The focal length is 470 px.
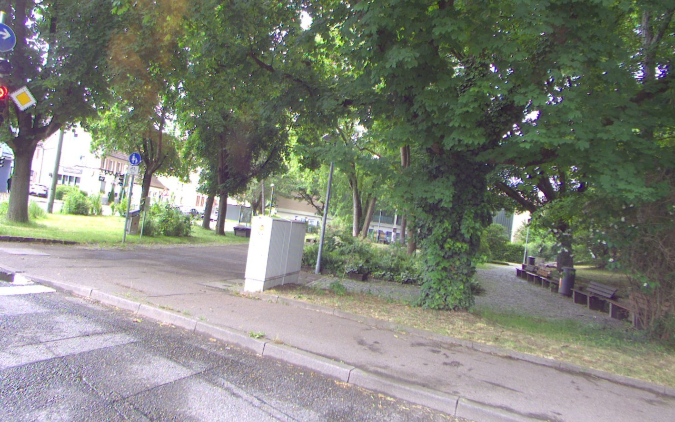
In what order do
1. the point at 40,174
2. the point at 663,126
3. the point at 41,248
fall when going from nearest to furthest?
the point at 663,126 < the point at 41,248 < the point at 40,174

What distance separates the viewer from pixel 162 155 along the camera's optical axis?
31652mm

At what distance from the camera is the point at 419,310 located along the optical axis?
8711 millimetres

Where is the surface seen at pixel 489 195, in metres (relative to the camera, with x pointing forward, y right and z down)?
(8.55, 2.64, -0.26)

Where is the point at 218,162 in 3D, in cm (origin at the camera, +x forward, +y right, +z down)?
(2712, -702, -278)

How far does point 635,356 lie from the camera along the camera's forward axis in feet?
24.1

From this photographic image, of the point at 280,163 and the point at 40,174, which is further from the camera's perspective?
the point at 40,174

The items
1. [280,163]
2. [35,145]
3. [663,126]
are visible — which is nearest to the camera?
[663,126]

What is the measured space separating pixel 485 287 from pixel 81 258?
13321 millimetres

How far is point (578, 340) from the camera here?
8349 mm

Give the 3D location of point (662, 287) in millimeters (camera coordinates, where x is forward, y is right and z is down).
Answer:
(6889, 4423, 1004)

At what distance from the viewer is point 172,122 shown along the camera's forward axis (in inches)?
1152

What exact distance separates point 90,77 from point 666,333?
15.2 m

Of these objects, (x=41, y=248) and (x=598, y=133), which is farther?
(x=41, y=248)

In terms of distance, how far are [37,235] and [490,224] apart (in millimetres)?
11641

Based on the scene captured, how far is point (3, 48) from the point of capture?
9.75 meters

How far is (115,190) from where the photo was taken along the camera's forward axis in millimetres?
60777

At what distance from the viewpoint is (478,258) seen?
8572 mm

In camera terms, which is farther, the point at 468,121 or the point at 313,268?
the point at 313,268

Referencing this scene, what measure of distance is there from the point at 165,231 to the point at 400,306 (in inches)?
572

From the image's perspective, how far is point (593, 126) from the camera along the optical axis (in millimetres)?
6357

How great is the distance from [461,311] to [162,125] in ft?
84.2

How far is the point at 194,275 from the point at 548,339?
6.87m
